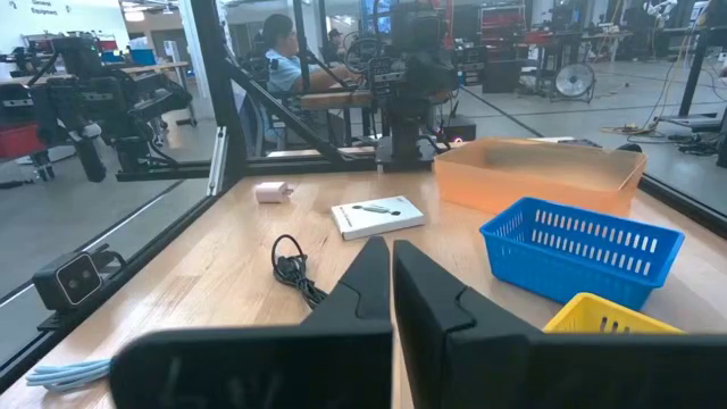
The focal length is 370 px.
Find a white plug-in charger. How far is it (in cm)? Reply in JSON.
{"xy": [274, 192], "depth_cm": 62.5}
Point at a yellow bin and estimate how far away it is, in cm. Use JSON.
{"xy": [588, 314], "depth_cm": 27.0}
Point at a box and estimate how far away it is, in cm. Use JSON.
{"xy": [569, 174], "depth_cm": 60.7}
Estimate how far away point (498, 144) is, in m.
0.69
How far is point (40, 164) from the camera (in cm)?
357.8
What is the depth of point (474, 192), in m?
0.55
